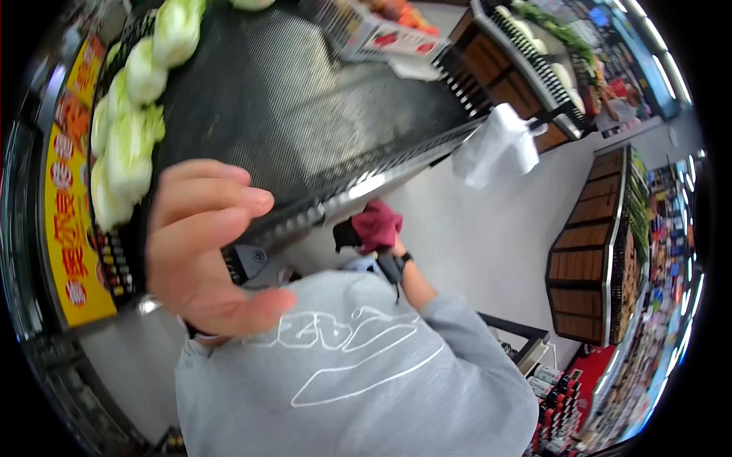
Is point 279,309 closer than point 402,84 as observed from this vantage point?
Yes

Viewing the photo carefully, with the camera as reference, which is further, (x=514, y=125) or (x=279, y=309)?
(x=514, y=125)

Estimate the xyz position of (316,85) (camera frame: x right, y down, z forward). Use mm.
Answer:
(-97, -336, 533)

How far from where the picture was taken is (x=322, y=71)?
527 mm

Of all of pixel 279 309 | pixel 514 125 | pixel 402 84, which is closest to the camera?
pixel 279 309

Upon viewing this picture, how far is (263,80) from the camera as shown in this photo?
0.485 metres

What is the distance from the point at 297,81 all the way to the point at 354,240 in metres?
0.433

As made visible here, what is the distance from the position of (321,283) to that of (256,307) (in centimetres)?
11.9

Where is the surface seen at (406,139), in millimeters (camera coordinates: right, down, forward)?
(153, -222, 645)

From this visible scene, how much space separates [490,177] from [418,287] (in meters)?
0.439

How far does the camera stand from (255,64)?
0.468 meters

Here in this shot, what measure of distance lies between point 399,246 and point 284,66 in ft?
1.752

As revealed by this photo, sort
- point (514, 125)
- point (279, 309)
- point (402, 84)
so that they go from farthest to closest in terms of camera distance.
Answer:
1. point (402, 84)
2. point (514, 125)
3. point (279, 309)

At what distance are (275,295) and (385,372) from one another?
0.681 ft

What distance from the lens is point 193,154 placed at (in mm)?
444

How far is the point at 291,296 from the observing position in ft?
1.082

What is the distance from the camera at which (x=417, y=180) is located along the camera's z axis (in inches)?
56.26

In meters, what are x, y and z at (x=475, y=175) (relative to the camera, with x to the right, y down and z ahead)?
(0.379, -0.126, 0.652)

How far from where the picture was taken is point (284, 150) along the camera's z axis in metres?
0.539

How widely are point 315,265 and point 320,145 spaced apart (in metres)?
0.898

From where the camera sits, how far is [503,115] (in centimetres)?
51.6

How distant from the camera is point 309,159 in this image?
22.28 inches
